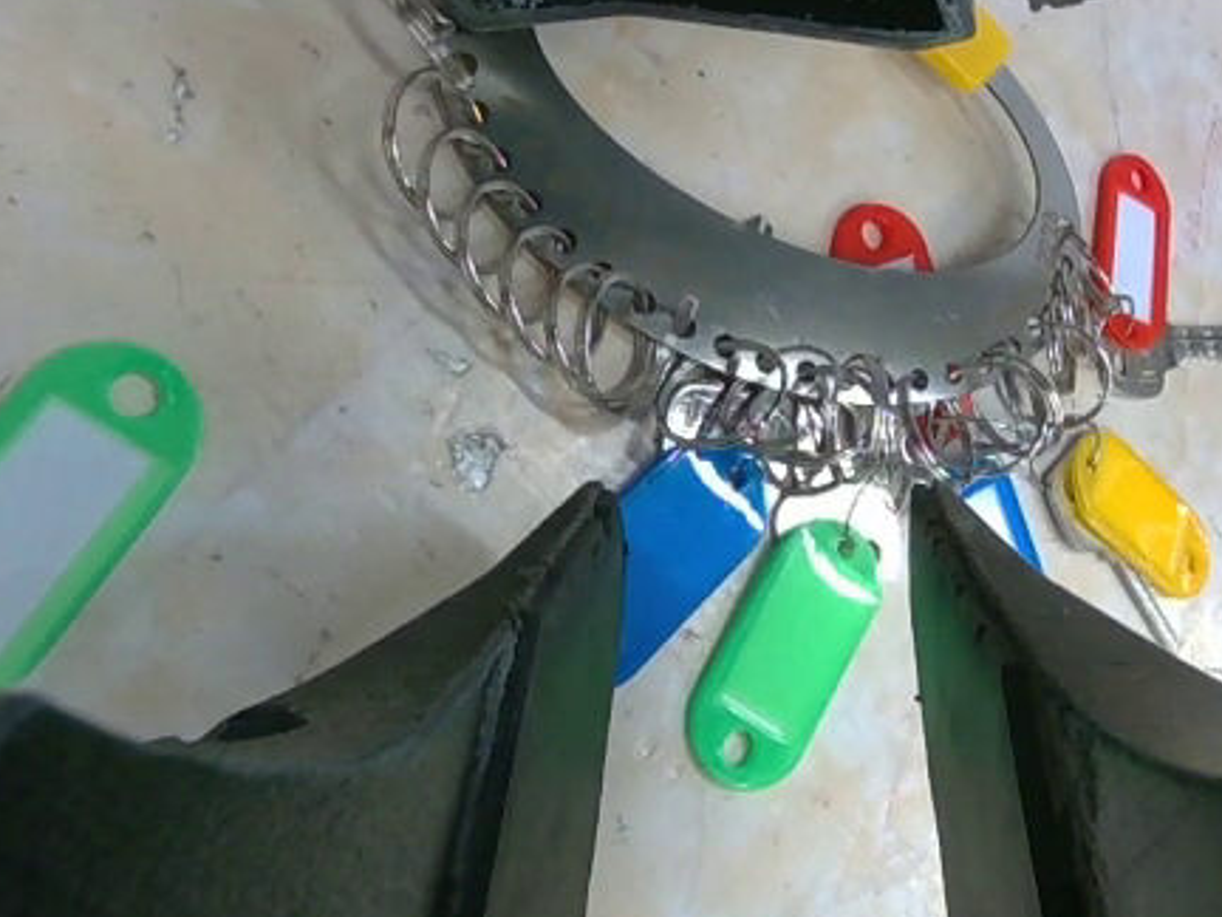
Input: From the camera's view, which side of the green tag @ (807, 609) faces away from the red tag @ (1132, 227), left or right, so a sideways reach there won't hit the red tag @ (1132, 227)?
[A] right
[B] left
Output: B
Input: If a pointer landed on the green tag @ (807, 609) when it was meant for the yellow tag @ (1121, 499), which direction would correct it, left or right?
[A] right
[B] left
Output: A
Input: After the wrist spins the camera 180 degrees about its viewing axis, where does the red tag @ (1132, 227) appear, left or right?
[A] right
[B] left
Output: B
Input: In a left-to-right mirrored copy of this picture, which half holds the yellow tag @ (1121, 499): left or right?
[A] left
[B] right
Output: A
